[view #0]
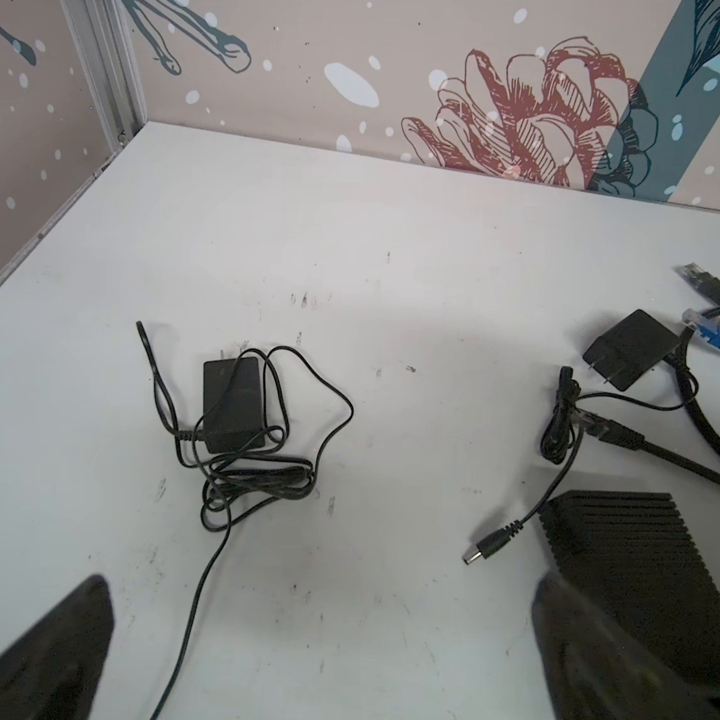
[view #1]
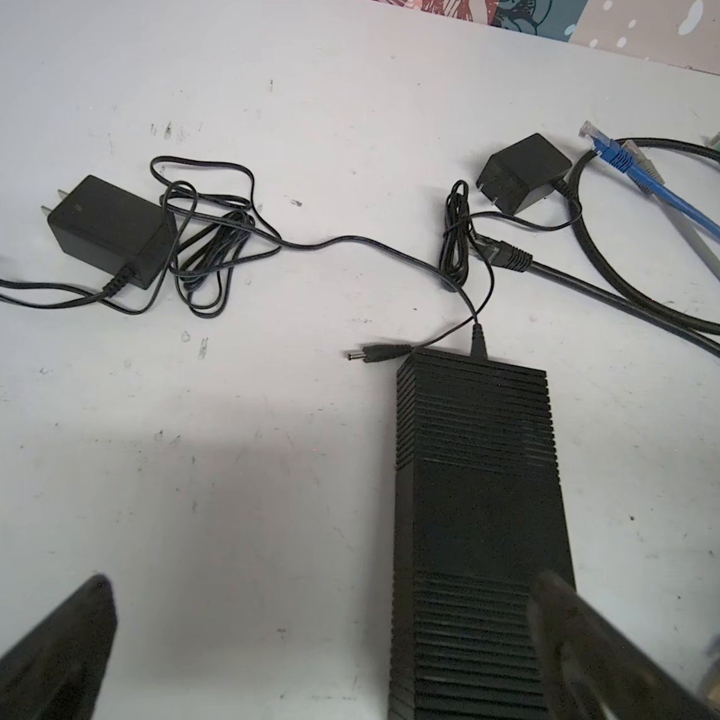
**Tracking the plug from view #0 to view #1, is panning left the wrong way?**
no

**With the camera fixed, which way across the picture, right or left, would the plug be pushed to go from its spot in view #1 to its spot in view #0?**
right

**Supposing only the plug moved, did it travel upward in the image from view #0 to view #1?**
yes

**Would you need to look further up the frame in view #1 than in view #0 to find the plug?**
yes

